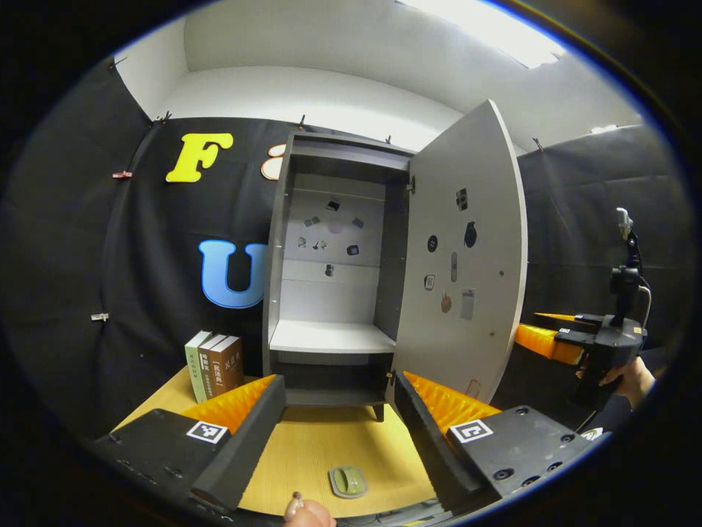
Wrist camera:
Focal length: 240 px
Relative to the camera, the cabinet near [330, 293] sits at a depth of 85.9 cm.
Seen from the camera, the surface at [404, 127] lies at a depth of 126.4 cm.
Measured from the camera, the closer of the surface at [263, 192] and the surface at [403, 219] is the surface at [403, 219].
The distance between the camera and the surface at [496, 271] comes out to 29.4 cm.
Seen from the camera, the surface at [401, 97] lies at a depth of 127.9 cm.
The distance separating the surface at [404, 127] and the cabinet near [330, 293] is roughly 127.8 cm.
The surface at [496, 271] lies at a distance from the surface at [401, 97] of about 171.0 cm.
